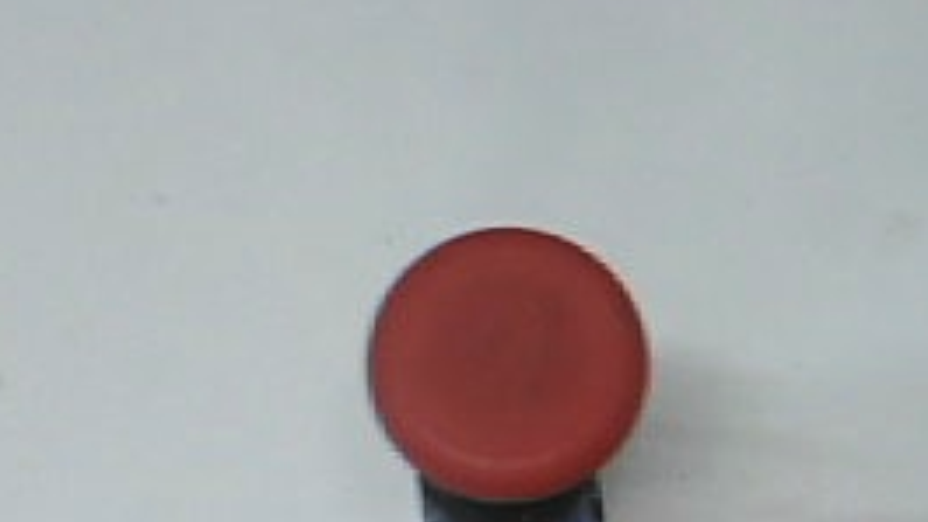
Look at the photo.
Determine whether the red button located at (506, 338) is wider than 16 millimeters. yes
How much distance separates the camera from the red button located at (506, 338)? approximately 237 millimeters
